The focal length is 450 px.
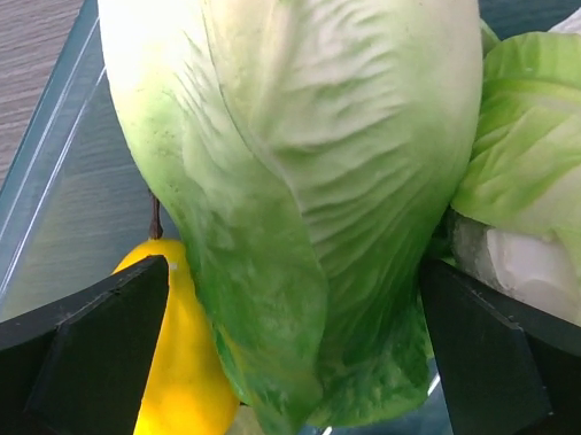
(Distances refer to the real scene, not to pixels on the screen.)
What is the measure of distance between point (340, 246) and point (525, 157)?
48mm

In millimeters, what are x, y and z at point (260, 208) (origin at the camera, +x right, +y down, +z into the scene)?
(-7, -2, 99)

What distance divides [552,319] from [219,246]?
2.97 inches

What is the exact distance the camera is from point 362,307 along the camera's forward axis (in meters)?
0.111

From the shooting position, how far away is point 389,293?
11.5cm

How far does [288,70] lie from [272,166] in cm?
1.9

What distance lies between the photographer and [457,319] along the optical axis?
0.377 ft

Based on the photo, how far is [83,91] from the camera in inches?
8.96

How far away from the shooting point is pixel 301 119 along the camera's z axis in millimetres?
91

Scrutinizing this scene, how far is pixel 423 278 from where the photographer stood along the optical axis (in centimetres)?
13.9

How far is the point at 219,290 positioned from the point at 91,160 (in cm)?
14.8

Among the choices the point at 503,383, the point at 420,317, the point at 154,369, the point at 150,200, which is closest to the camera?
the point at 503,383

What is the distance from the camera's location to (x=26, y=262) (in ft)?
0.812

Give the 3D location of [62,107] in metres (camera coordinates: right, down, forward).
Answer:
(-0.117, -0.057, 0.232)

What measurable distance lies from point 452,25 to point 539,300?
0.210 feet

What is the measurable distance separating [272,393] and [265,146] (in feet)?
0.234

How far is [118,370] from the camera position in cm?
11.3

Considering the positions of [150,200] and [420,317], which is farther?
[150,200]

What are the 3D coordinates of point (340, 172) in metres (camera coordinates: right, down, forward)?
(0.011, -0.009, 0.095)

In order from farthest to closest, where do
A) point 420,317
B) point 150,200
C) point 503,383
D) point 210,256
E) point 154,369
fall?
point 150,200 → point 154,369 → point 420,317 → point 210,256 → point 503,383

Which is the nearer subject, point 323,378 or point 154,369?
point 323,378

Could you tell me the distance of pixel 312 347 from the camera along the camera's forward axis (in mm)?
112

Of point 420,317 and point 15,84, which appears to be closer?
point 420,317
